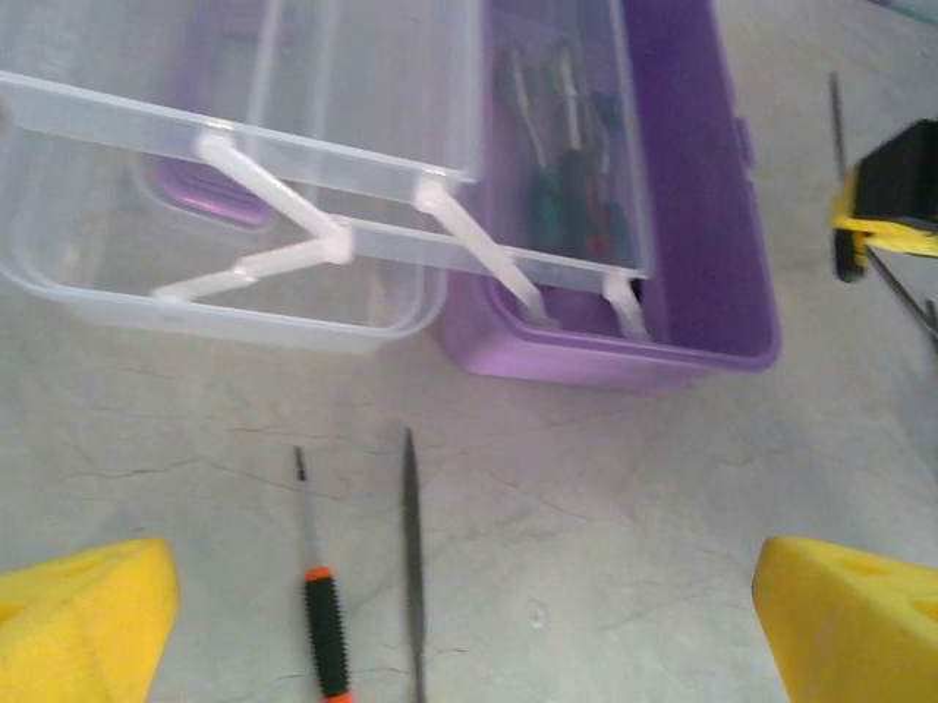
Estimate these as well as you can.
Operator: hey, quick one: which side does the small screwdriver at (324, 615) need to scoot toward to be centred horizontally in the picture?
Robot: right
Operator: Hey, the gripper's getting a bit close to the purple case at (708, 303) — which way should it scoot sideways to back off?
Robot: left
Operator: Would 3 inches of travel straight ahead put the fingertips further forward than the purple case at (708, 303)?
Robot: no
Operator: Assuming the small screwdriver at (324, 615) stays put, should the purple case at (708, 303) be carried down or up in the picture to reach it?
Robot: down
